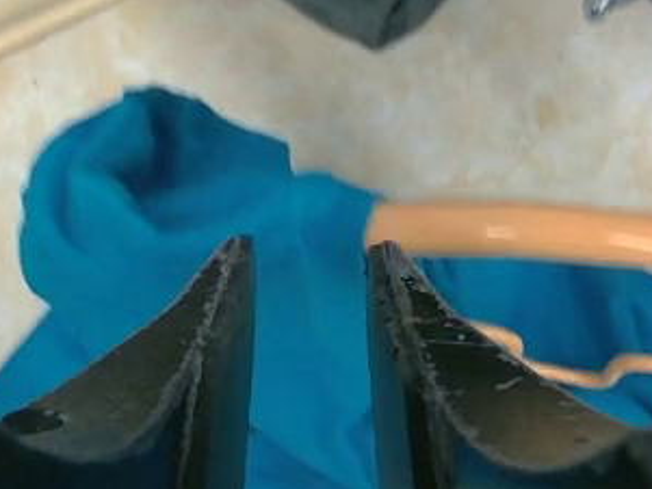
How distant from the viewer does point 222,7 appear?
54.0cm

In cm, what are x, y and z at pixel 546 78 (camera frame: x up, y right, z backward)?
(10.2, 13.6, -51.6)

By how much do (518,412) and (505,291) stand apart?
1.288 feet

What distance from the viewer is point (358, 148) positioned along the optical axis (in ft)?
1.672

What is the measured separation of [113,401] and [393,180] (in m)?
0.428

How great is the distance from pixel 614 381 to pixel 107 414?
39.3 cm

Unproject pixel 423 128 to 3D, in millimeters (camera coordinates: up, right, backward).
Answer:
(71, 59, -511)

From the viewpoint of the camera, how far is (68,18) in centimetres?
53.6

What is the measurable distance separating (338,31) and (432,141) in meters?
0.093

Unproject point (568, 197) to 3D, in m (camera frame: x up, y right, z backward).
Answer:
(0.028, 0.141, -0.496)

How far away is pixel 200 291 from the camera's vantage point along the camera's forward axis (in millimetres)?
121

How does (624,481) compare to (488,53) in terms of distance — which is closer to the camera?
(624,481)

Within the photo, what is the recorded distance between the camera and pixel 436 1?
52.9 centimetres

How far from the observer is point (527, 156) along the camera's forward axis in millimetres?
504

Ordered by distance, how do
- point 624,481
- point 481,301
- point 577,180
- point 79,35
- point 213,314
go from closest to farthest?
point 624,481 < point 213,314 < point 481,301 < point 577,180 < point 79,35

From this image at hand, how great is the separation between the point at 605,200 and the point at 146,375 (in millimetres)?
444

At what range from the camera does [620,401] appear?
0.441 meters

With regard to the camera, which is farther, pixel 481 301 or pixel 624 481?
pixel 481 301

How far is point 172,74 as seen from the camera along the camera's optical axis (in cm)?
52.9

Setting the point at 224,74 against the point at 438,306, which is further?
the point at 224,74

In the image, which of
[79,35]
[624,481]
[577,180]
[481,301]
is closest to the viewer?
[624,481]

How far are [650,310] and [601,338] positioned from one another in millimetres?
31

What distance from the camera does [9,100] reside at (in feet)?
1.735
